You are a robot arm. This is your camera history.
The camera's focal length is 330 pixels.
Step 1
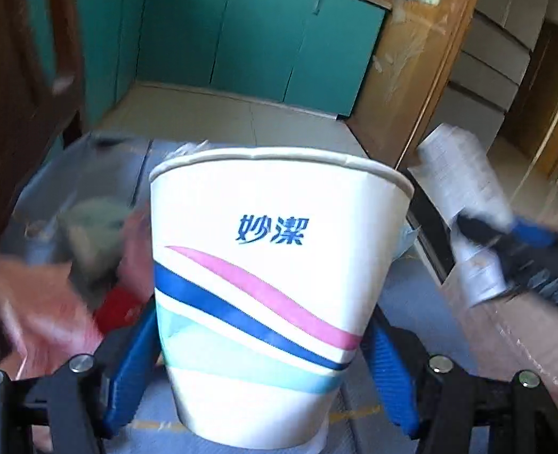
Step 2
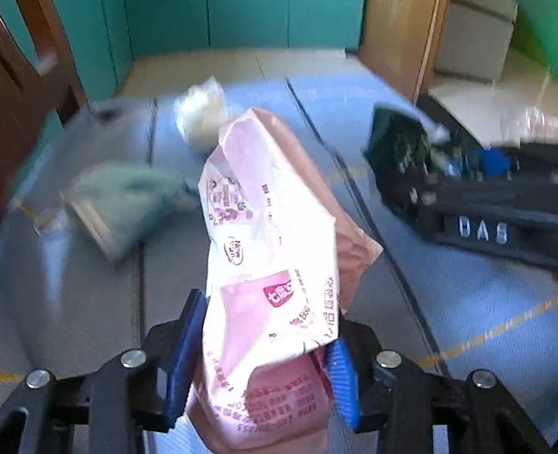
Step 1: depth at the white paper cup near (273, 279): 8 cm
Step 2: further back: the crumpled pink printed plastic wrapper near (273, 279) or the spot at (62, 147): the spot at (62, 147)
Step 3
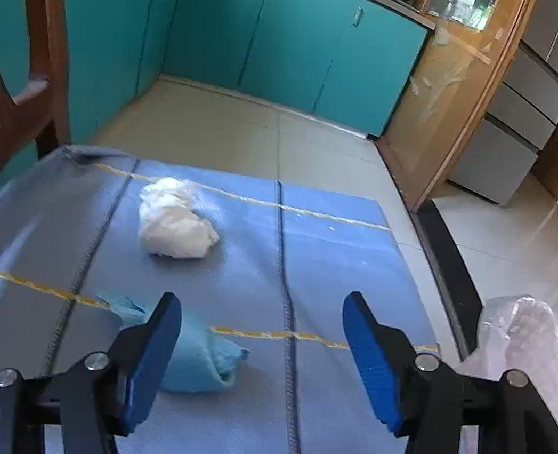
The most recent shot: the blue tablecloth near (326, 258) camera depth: 31 cm
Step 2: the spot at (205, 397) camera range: 9 cm
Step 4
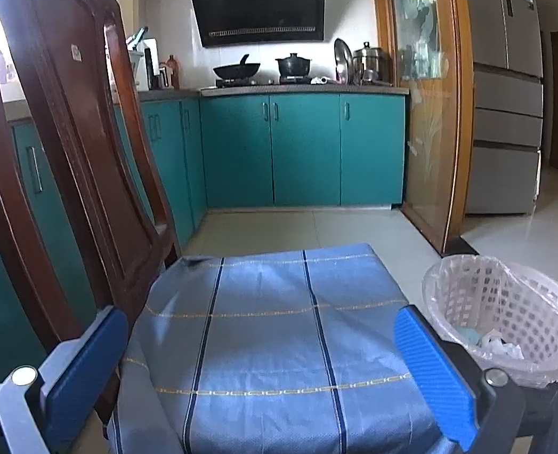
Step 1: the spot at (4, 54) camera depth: 15 cm
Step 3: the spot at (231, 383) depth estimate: 18 cm
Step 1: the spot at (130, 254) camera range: 18 cm
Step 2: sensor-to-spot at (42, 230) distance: 21 cm
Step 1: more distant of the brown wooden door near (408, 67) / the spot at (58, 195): the brown wooden door near (408, 67)
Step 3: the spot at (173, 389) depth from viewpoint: 17 cm
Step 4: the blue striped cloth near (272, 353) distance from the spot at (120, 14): 64 cm
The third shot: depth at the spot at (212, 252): 27 cm
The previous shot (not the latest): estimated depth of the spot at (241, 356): 19 cm
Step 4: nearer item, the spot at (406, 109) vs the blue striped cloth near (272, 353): the blue striped cloth near (272, 353)
